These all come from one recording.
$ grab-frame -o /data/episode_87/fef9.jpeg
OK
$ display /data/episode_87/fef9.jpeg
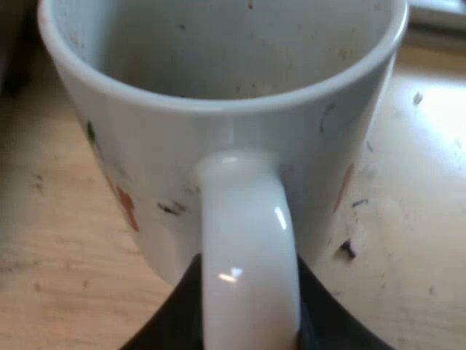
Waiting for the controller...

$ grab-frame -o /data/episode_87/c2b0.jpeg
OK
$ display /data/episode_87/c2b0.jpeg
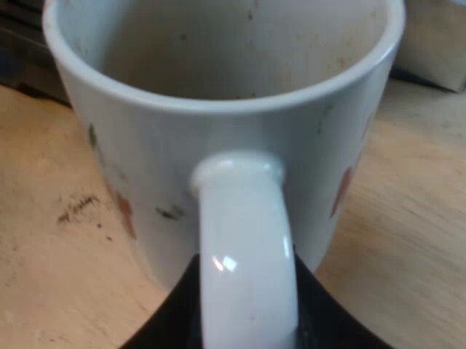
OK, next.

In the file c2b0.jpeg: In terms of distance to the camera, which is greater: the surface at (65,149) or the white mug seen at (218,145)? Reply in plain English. Of the surface at (65,149) and the white mug seen at (218,145), the more remote from the camera is the surface at (65,149).
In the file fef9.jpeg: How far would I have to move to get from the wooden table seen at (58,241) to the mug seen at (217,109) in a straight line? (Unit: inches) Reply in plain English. Measured in 3D, the distance from the wooden table seen at (58,241) to the mug seen at (217,109) is 6.2 inches.
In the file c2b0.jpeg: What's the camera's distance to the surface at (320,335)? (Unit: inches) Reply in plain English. The surface at (320,335) is at a depth of 2.8 inches.
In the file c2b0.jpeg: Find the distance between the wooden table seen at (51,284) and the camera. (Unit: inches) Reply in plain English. The estimated depth of the wooden table seen at (51,284) from the camera is 12.1 inches.
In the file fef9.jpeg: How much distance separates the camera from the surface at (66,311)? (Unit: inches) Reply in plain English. The z-distance from the camera to the surface at (66,311) is 7.8 inches.
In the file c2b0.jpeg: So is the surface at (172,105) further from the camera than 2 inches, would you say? Yes
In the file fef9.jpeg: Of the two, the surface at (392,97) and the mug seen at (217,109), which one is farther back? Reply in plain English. In terms of distance to the camera, between the surface at (392,97) and the mug seen at (217,109) the larger belongs to the surface at (392,97).
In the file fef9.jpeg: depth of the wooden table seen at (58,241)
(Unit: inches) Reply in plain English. The wooden table seen at (58,241) sits 8.4 inches from the camera.
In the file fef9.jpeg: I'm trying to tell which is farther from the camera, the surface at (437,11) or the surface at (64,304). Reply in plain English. Between the surface at (64,304) and the surface at (437,11), the one that lies farther from the camera is the surface at (437,11).
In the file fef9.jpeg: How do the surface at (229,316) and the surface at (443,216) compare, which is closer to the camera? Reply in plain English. Of the surface at (229,316) and the surface at (443,216), the one in front from the camera's view is the surface at (229,316).
